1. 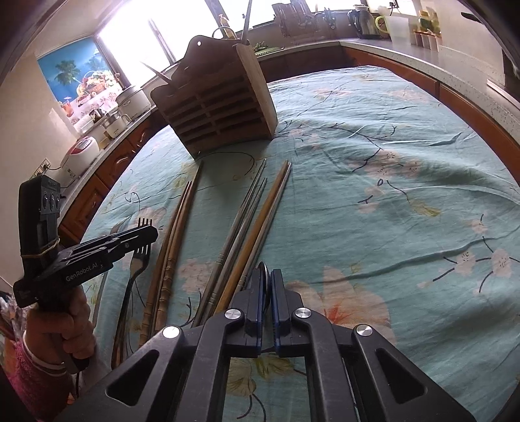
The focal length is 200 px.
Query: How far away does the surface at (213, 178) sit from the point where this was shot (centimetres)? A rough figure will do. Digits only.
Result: 22
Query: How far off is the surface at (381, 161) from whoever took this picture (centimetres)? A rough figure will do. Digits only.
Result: 15
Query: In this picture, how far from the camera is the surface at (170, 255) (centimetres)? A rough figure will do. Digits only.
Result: 16
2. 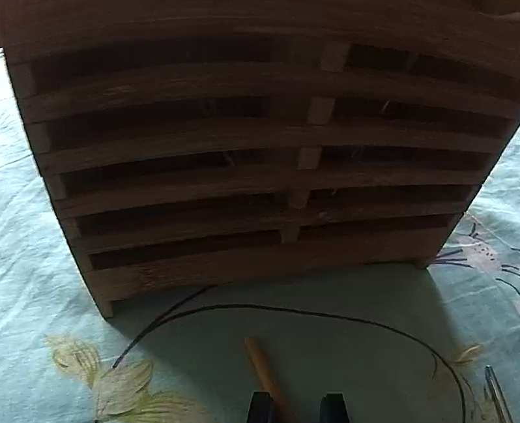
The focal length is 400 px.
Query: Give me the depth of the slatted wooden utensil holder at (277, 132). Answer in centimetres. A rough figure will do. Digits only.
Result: 11
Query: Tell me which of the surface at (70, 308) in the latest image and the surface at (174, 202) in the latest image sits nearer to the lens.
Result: surface at (174, 202) in the latest image
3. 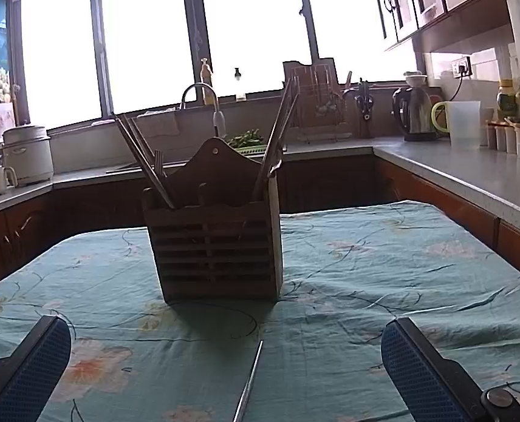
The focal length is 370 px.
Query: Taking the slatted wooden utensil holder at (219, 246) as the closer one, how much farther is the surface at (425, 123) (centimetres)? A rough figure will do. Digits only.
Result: 96
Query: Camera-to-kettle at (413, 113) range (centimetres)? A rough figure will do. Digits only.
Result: 134
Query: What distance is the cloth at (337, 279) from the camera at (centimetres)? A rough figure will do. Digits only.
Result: 41
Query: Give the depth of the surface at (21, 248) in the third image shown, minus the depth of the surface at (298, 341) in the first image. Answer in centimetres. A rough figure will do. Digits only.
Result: 114
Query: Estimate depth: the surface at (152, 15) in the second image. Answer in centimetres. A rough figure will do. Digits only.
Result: 8
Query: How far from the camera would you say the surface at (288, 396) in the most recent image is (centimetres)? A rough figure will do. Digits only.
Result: 24
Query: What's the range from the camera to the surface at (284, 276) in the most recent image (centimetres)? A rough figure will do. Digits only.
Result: 44
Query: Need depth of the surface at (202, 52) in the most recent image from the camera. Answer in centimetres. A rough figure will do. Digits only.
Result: 186
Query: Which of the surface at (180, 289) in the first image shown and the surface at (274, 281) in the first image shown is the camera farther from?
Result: surface at (180, 289) in the first image shown
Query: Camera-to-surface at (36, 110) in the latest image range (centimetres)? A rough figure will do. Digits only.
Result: 202
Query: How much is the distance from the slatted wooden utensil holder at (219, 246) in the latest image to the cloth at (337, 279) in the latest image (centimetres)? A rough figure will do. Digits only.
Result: 14
